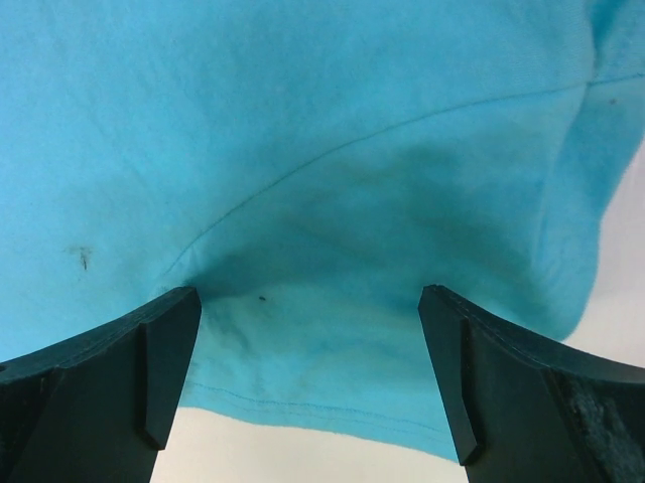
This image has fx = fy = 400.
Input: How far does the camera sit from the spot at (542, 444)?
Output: roughly 6.8 centimetres
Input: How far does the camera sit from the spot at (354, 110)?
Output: roughly 12.7 centimetres
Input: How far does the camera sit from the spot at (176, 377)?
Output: roughly 12.5 centimetres
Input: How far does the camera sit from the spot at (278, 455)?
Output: roughly 21.1 centimetres
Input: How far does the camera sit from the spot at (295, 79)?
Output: roughly 12.4 centimetres
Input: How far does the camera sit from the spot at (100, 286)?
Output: roughly 16.8 centimetres
